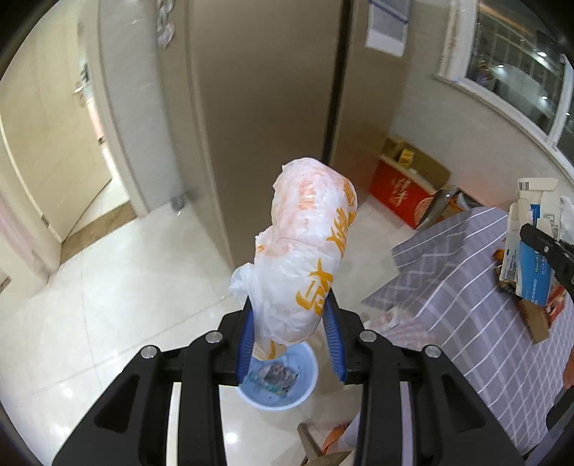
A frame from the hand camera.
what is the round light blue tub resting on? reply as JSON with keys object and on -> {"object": "round light blue tub", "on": "tiled floor"}
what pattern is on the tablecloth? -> checked, grey and white
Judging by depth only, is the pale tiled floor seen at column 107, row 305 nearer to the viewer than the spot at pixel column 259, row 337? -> no
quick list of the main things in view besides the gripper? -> crumpled bag, round tub, covered table, red box, door, window
